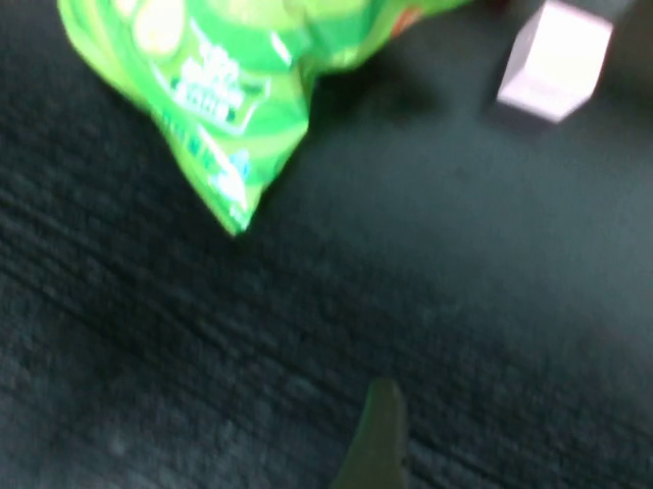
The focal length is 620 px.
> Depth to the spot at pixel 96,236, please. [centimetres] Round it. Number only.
30
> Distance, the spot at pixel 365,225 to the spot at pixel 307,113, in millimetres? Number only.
65
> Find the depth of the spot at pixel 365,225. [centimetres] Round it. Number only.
32
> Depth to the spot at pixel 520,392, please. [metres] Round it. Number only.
0.32
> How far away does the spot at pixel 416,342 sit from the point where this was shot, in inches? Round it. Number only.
12
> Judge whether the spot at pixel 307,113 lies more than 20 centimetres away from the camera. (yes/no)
Yes
